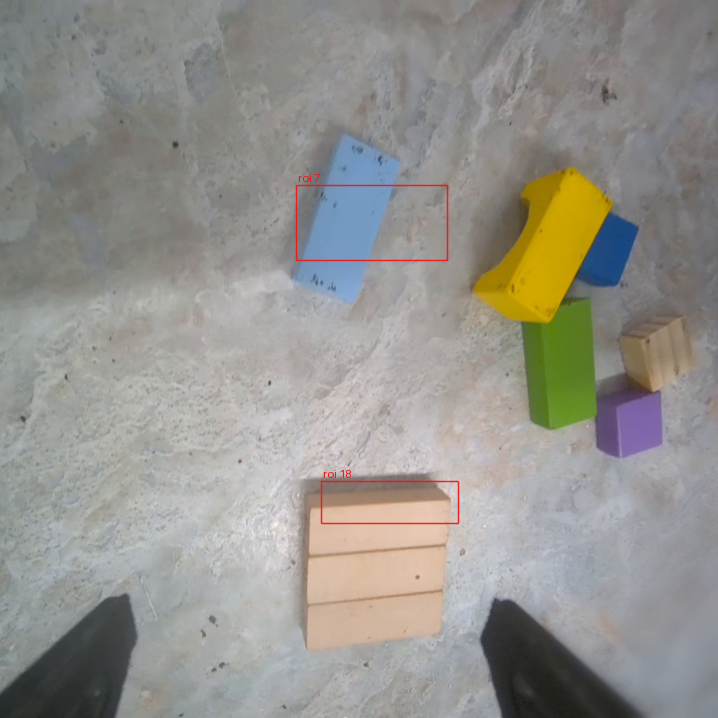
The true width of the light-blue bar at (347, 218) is 29mm.
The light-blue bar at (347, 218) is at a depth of 182mm.
